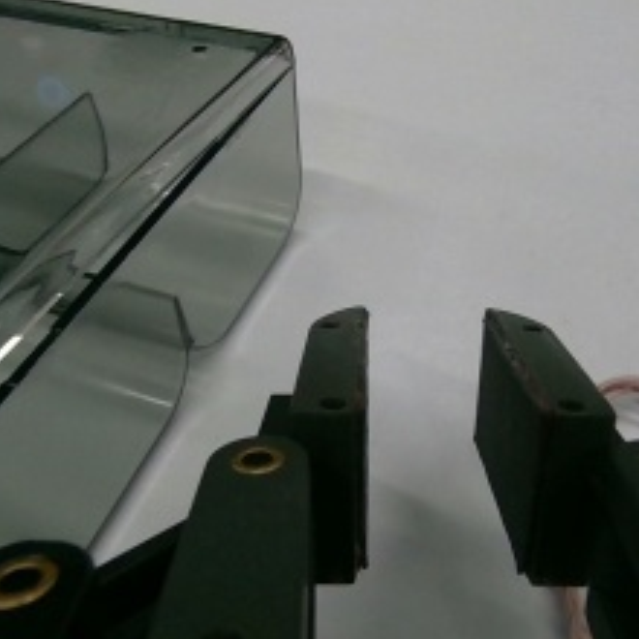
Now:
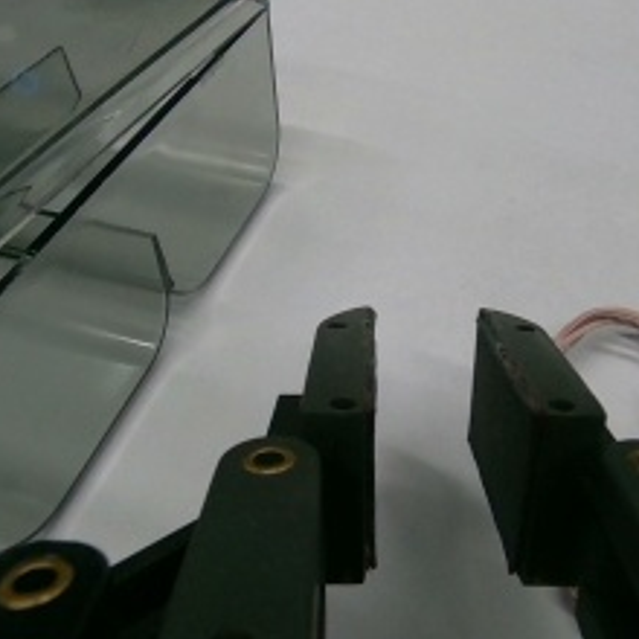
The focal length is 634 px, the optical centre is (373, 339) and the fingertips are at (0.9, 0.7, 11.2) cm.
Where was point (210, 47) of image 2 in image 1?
[238, 109]
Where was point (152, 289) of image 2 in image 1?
[173, 345]
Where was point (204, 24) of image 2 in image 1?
[234, 85]
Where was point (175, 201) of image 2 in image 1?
[202, 251]
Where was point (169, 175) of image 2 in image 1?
[198, 225]
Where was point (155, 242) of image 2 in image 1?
[176, 303]
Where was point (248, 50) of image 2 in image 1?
[273, 109]
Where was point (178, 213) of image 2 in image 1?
[203, 263]
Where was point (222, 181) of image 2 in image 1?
[245, 231]
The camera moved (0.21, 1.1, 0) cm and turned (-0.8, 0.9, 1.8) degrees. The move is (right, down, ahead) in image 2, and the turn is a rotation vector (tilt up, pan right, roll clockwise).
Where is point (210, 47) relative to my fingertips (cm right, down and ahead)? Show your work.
Match in image 1: (238, 109)
Lens distortion: small
Corrected for the turn = (238, 109) rotated by (0.8, -0.9, -1.8) degrees = (219, 103)
Disparity in y = 103 − 47 = 56 px
Pixels from centre = 103 − 339 = -236 px
Depth = (focal length × move down − pixels from centre × move ahead) / disparity = (634 × 1.1 − (-236) × 0) / 56 = (697.4 − 0) / 56 = 697.4 / 56 = 12.5 cm
Right of the camera = (x − centre x) × depth / focal length = (210 − 373) × 12.5 / 634 = -3.2 cm
Down from the camera = (y − centre y) × depth / focal length = (47 − 339) × 12.5 / 634 = -5.8 cm
From the fingertips = (right, down, depth) − fingertips = (-3.2, -5.8, 12.5) − (0.9, 0.7, 11.2) = (-4.1, -6.5, 1.3) cm
Between the fingers? no
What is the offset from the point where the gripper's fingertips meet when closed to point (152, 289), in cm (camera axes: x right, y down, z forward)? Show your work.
Match in image 1: (173, 345)
Lens distortion: small
Corrected for the turn = (173, 345) rotated by (0.8, -0.9, -1.8) degrees = (162, 343)
Disparity in y = 343 − 289 = 54 px
Pixels from centre = 343 − 339 = 4 px
Depth = (focal length × move down − pixels from centre × move ahead) / disparity = (634 × 1.1 − 4 × 0) / 54 = (697.4 − 0) / 54 = 697.4 / 54 = 12.9 cm
Right of the camera = (x − centre x) × depth / focal length = (152 − 373) × 12.9 / 634 = -4.5 cm
Down from the camera = (y − centre y) × depth / focal length = (289 − 339) × 12.9 / 634 = -1.0 cm
From the fingertips = (right, down, depth) − fingertips = (-4.5, -1.0, 12.9) − (0.9, 0.7, 11.2) = (-5.4, -1.7, 1.7) cm
Between the fingers? no
